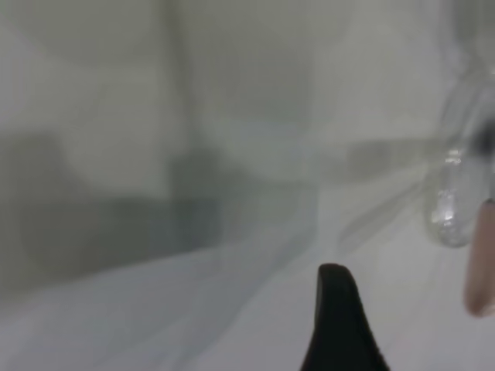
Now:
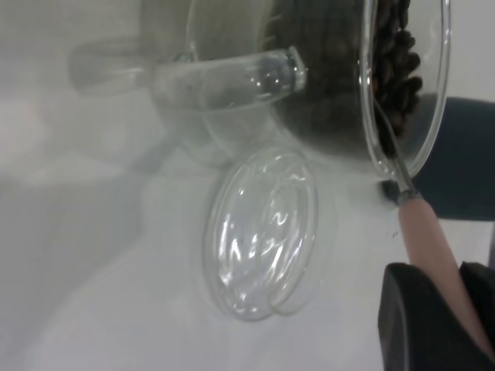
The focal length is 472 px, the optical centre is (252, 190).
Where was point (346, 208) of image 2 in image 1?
out of view
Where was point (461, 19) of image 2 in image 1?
out of view
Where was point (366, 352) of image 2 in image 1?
out of view
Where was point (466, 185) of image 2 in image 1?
out of view
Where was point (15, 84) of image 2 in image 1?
out of view
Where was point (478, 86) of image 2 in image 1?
out of view
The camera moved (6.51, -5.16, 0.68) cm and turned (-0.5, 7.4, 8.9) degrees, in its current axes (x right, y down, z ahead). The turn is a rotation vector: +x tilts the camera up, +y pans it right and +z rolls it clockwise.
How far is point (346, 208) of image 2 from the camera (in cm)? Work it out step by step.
Match in image 1: out of view, so can't triangulate
Depth by eye: about 32.8 cm
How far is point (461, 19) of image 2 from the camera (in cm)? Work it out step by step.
Match in image 1: out of view, so can't triangulate
Depth by eye: about 48.0 cm
